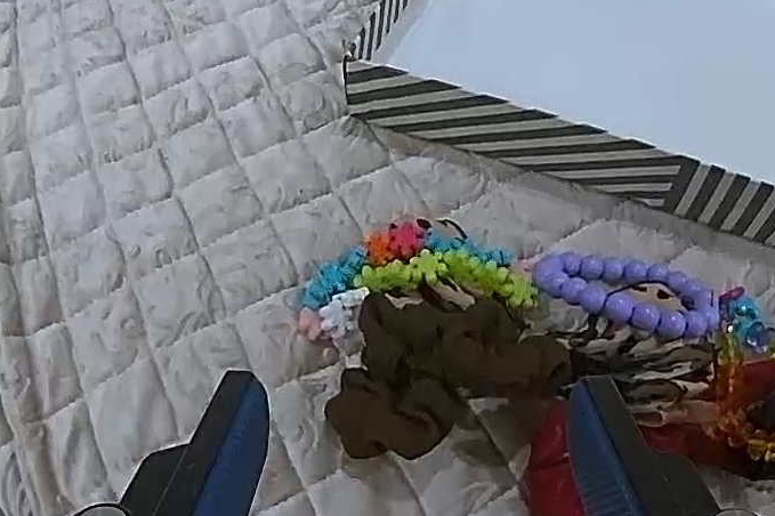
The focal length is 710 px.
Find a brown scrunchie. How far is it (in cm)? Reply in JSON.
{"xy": [426, 356], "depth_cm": 21.1}
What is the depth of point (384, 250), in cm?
25.5
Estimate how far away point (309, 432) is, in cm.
22.5
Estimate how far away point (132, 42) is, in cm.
35.2
